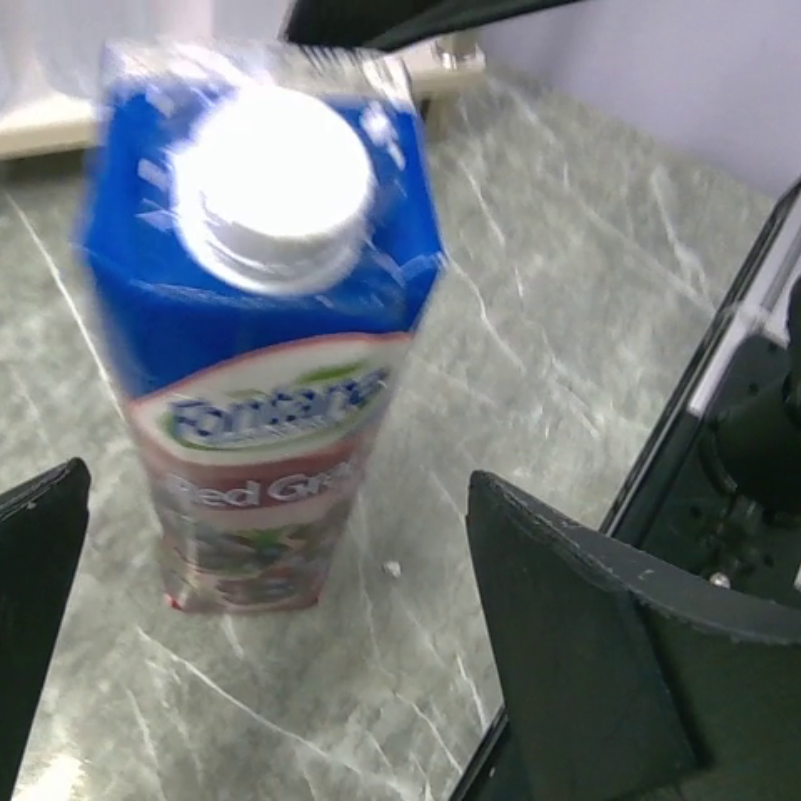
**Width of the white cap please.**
My estimate is 3.2 cm.

